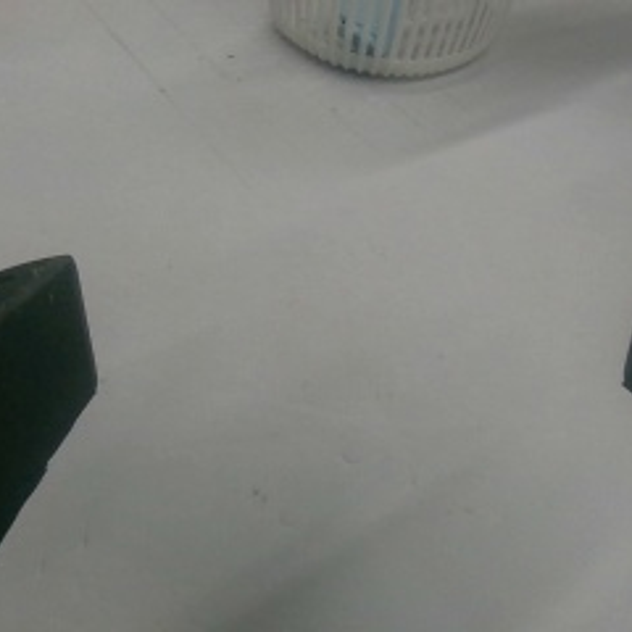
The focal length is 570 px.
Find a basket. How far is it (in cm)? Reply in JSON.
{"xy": [391, 38], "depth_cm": 25.4}
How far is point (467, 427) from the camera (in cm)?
16.8
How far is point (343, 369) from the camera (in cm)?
17.4
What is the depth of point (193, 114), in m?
0.238
